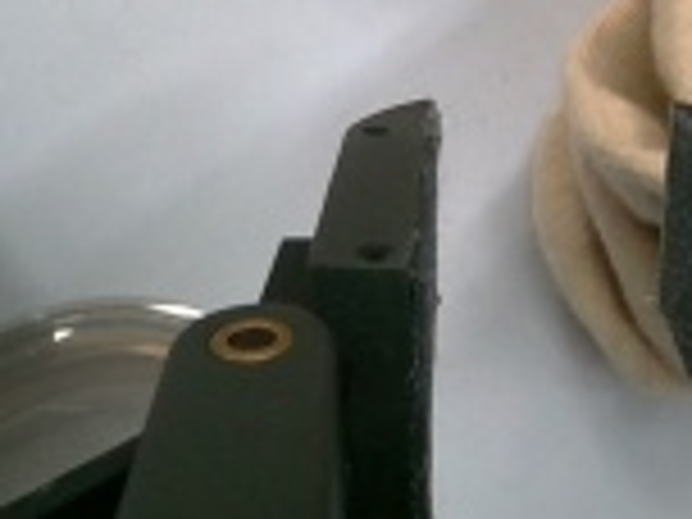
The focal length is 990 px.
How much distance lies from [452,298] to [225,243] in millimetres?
37

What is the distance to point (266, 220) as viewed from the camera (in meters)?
0.158

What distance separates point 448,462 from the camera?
0.150m

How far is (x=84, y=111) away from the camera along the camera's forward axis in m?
0.158

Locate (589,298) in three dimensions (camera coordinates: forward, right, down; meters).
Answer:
(0.151, 0.038, 0.006)

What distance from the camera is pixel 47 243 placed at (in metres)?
0.151

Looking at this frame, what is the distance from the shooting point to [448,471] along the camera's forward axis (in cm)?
15.0

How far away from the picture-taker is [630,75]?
0.124 meters

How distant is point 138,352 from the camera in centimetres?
14.5

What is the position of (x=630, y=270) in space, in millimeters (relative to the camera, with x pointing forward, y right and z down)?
(140, 41, 2)

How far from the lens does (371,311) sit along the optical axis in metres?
0.071

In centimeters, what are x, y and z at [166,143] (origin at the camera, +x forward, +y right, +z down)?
(15.9, -2.8, -1.9)

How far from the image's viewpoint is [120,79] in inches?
6.35
